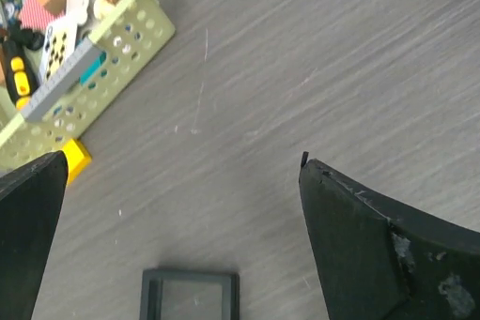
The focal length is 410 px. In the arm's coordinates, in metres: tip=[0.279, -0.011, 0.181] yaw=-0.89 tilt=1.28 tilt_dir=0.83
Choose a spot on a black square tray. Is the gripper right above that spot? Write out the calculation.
Black square tray: pixel (188, 308)
Where the gripper would land: (287, 220)
Error right in the image ≈ -0.075 m
Error up in the image ≈ -0.060 m
Image right, in the arm's axes = (cos(yaw), sin(yaw)) = (cos(-0.89), sin(-0.89)) = (0.629, -0.777)
Image up, in the arm's axes = (-sin(yaw), cos(yaw)) = (0.777, 0.629)
Move = error right × image right + error up × image up = -0.075 × (0.629, -0.777) + (-0.060) × (0.777, 0.629) = (-0.094, 0.021) m
New position = tip + move = (0.279, -0.011) + (-0.094, 0.021) = (0.185, 0.010) m
Distance to move = √((-0.094)² + 0.021²) = 0.096 m
Lined up (within 0.02 m)? 0.096 ≥ 0.02, so no
